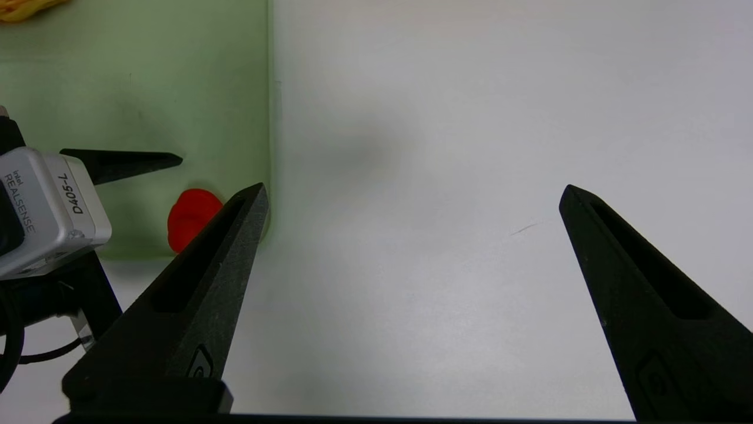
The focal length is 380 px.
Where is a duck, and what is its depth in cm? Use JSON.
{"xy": [189, 217], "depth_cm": 28.0}
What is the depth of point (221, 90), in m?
0.303
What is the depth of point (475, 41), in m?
0.307
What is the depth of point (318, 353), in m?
0.308
